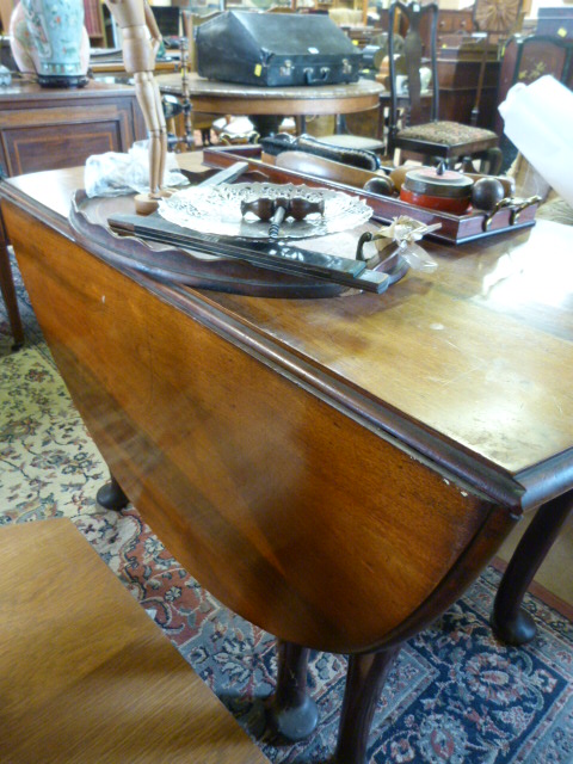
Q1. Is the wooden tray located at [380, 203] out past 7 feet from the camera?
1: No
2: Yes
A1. 1

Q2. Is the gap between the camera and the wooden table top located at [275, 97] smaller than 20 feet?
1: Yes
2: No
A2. 1

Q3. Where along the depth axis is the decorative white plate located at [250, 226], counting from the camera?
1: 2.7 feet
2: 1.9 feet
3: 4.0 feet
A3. 3

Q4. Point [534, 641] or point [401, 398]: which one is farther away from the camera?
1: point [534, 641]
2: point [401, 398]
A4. 1

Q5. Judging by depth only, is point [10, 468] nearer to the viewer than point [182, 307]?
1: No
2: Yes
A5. 1

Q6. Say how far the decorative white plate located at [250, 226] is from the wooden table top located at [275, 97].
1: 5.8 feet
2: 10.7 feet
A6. 1

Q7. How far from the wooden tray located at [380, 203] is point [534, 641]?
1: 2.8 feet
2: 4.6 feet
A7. 1

